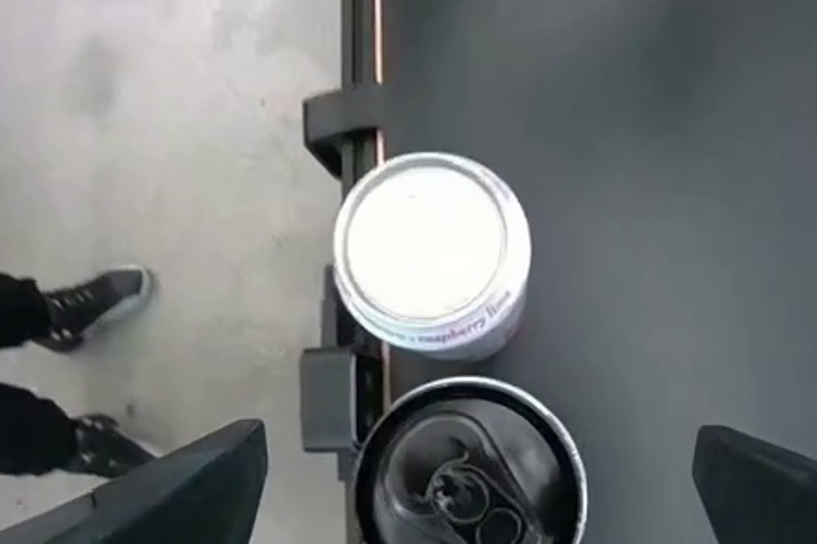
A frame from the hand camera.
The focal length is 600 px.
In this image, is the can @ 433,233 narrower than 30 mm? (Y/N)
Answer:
N
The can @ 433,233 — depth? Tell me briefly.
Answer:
175 mm, roughly.
